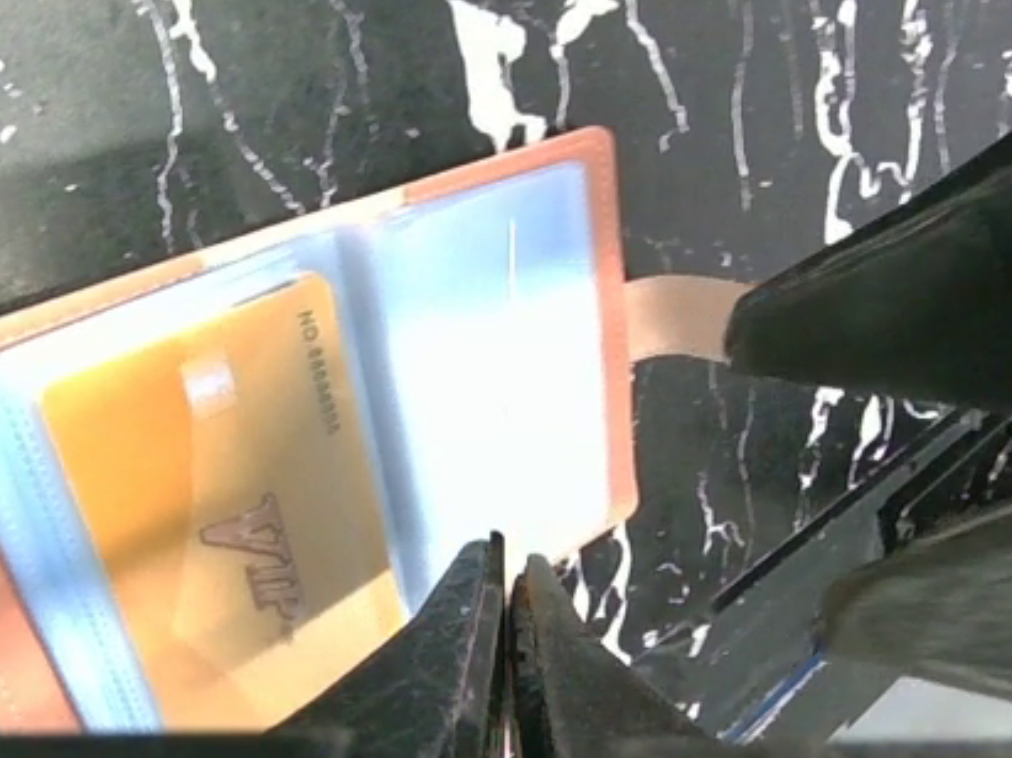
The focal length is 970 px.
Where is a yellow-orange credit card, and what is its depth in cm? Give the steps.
Position in the image: (210, 446)
Edges: (109, 572), (370, 467)
Size in the image = sqrt((370 - 109)^2 + (572 - 467)^2) = 281 px
Real size: about 5.2 cm
Depth = focal length * real size / size in the image = 970 * 5.2 / 281 = 18.0 cm
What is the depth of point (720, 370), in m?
0.287
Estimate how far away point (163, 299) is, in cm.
15.4
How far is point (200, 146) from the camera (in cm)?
16.0
